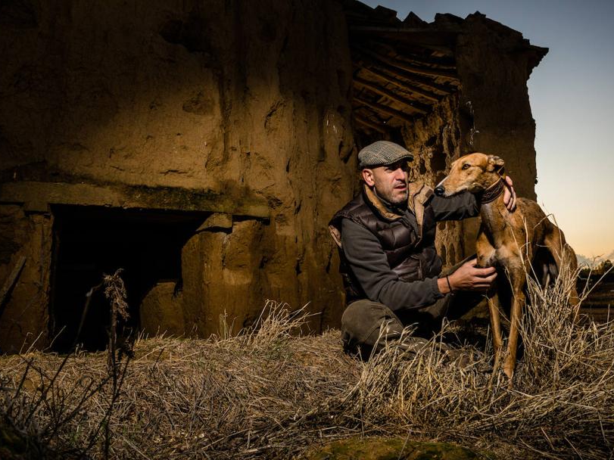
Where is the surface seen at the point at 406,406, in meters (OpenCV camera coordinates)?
(0.44, 0.78, 2.03)

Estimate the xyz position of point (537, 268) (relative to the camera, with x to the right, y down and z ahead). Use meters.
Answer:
(1.53, 0.25, 3.02)

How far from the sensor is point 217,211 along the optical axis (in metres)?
3.73

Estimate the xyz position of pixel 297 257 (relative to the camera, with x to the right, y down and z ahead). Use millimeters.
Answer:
(-79, 247, 4163)

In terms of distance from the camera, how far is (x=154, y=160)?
11.8 feet

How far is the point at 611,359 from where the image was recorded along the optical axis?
240cm

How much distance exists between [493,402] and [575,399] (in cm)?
41

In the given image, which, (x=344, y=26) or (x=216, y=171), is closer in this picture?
(x=216, y=171)

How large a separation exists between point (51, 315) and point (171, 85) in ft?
6.28

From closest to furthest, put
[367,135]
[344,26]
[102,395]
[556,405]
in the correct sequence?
[556,405]
[102,395]
[344,26]
[367,135]

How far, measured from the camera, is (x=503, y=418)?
6.36 ft

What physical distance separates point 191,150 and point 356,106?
4.72m

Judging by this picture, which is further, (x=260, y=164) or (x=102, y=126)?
(x=260, y=164)

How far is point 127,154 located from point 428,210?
2272 millimetres

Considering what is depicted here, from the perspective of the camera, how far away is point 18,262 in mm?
3110

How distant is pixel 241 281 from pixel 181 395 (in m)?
1.48

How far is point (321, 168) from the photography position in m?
4.58

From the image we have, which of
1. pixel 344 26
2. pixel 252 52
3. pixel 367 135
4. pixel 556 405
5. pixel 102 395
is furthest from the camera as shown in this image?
pixel 367 135

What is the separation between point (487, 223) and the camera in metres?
2.66

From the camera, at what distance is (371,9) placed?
523 centimetres

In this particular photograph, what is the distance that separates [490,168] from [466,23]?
3858 mm

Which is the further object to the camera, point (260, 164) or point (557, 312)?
point (260, 164)

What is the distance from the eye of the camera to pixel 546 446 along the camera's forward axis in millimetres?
1755
